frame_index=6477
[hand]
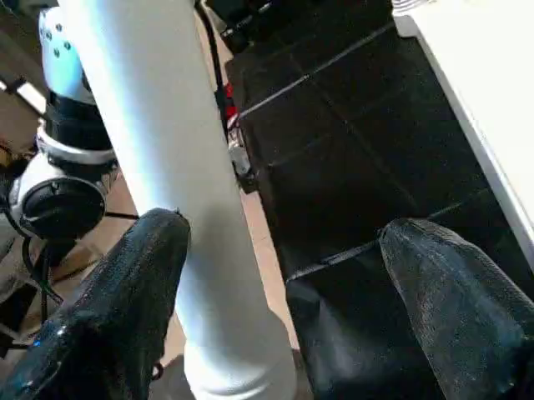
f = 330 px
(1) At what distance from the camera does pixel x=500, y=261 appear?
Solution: Maybe 0.211 m.
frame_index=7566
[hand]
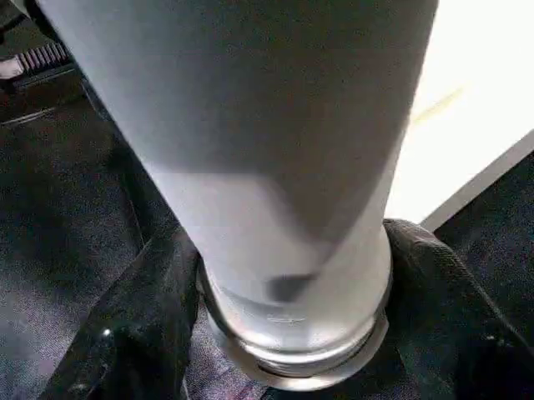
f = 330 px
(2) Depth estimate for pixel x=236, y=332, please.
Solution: Its depth is about 0.085 m.
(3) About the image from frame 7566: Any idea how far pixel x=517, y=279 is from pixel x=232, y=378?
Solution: About 0.126 m apart.
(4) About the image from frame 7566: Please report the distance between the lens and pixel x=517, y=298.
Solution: Somewhere near 0.134 m.
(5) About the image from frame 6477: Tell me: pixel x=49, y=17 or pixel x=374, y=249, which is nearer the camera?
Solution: It's pixel x=374, y=249.
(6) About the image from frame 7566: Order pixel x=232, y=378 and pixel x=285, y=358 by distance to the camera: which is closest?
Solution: pixel x=285, y=358
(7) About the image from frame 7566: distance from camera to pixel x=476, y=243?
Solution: 0.148 m or so.
